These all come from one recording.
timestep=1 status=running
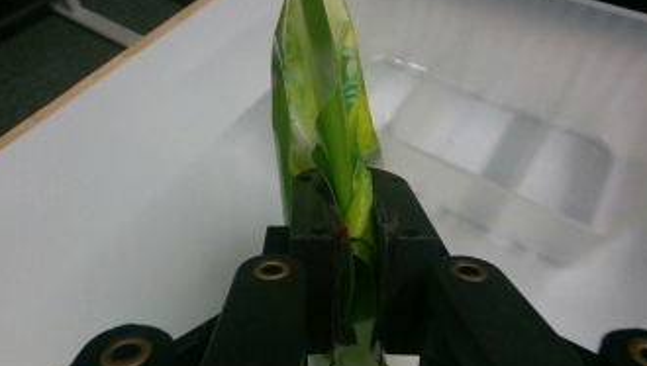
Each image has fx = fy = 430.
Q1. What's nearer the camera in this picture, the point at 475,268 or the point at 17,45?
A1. the point at 475,268

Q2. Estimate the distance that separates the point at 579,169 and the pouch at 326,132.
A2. 0.287 m

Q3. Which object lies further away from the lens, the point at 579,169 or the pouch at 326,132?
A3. the point at 579,169

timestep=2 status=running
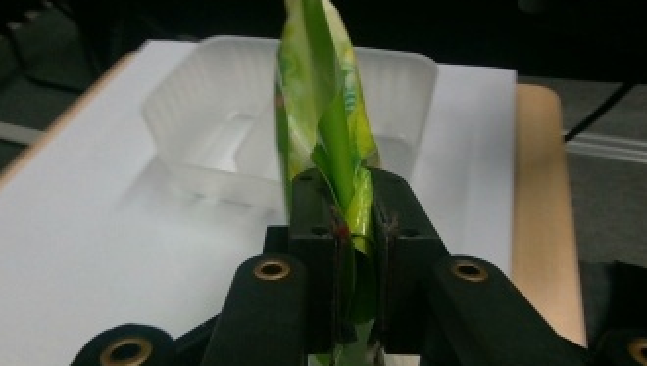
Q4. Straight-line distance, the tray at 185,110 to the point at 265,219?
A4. 0.136 m

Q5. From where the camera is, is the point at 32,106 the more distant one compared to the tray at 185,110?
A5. yes

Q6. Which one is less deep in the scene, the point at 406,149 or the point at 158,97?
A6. the point at 158,97

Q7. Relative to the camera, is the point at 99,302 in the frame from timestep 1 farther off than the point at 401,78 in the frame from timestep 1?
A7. no

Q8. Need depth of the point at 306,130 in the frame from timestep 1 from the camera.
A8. 0.106 m

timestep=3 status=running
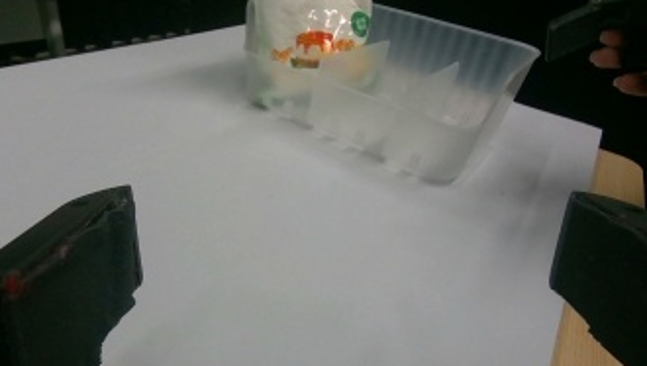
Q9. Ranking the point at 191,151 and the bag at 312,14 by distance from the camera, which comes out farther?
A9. the bag at 312,14

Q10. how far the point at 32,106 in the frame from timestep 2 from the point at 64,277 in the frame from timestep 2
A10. 1.651 m

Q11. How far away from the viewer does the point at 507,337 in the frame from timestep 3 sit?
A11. 0.218 m

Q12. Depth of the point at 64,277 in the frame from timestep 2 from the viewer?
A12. 0.353 m

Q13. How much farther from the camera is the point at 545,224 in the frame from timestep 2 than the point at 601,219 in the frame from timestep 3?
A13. 0.287 m

